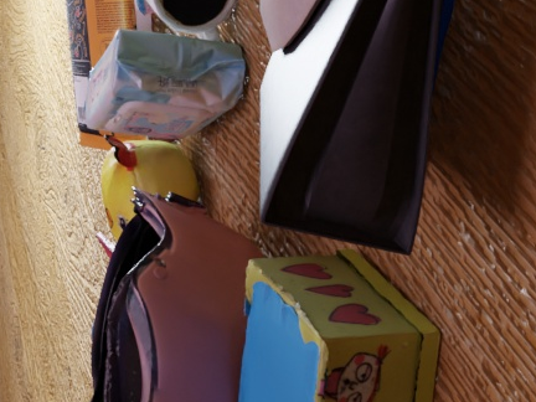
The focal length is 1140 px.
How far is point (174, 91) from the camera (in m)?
0.972
